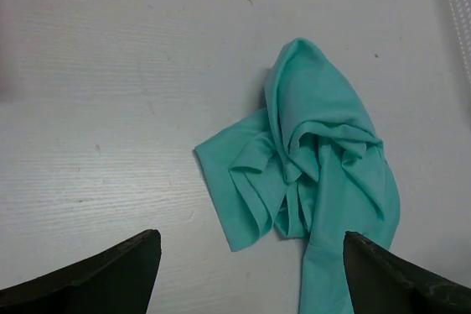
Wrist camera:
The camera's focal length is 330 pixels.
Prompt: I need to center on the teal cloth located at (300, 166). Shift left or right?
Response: right

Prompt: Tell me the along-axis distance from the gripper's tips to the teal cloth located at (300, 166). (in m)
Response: 0.163 m

